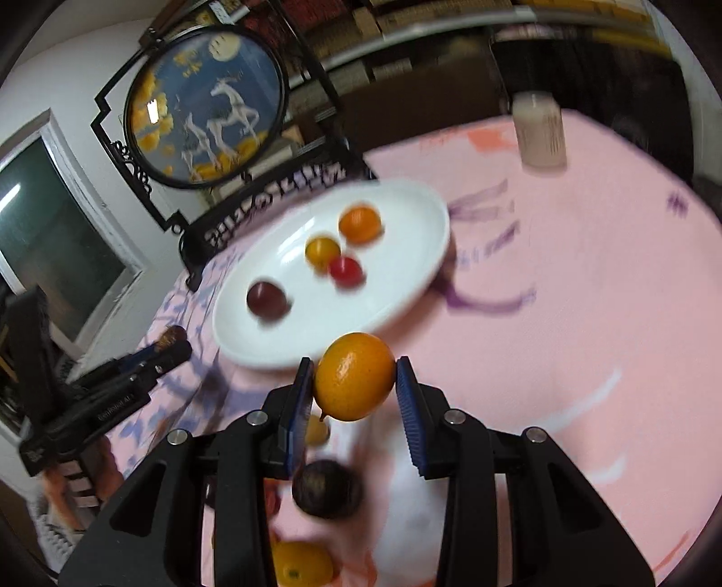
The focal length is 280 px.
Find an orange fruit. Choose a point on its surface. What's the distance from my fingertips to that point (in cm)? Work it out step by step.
Where the fingertips would meet: at (359, 371), depth ≈ 12.9 cm
Orange fruit: at (354, 376), depth ≈ 11.0 cm
Forward = object depth - fingertip depth = 11.0 - 12.9 = -1.9 cm
Right of the fingertips ≈ -0.2 cm
Down from the fingertips ≈ -0.4 cm
Total distance = √(forward² + right² + down²) = √((-1.9)² + (-0.2)² + (-0.4)²) = 2.0 cm
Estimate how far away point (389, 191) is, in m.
0.307
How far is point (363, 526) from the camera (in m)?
0.114
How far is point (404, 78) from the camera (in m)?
0.800
